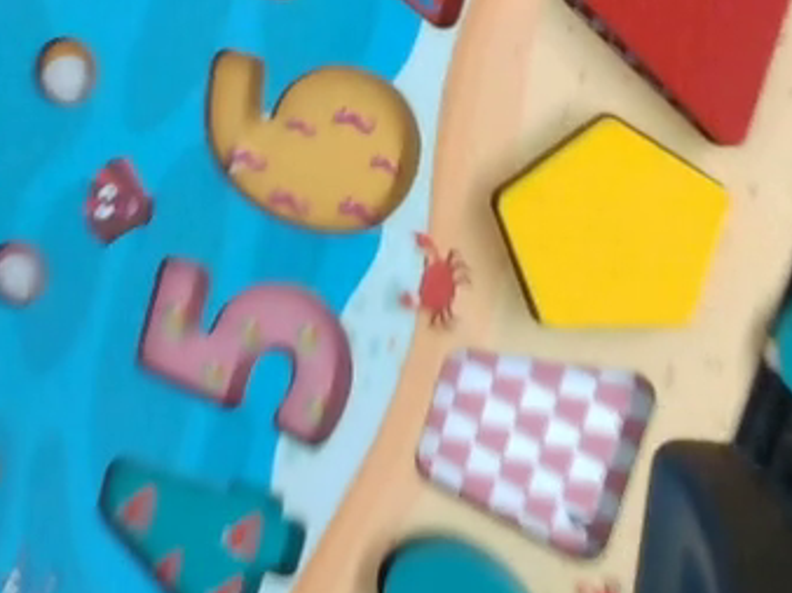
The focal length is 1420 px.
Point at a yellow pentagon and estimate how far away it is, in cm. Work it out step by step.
Pixel: (612, 221)
Opposite edges: (500, 222), (722, 222)
Span in pixels = 722 - 500 = 222 px
Real span ~ 3.3 cm
Depth = focal length * real span / span in pixels = 1420 * 3.3 / 222 = 21.1 cm
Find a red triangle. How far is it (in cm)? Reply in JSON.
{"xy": [694, 10], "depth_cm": 21.5}
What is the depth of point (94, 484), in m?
0.252
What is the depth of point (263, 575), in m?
0.247
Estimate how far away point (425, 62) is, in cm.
23.0
